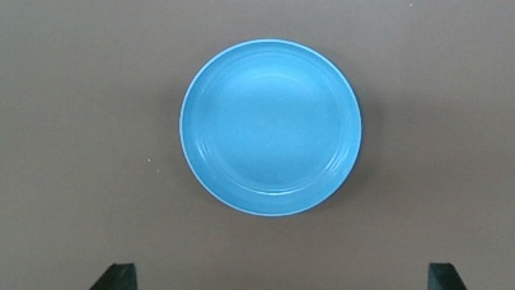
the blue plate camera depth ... 55.5 cm.
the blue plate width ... 19.6 cm.
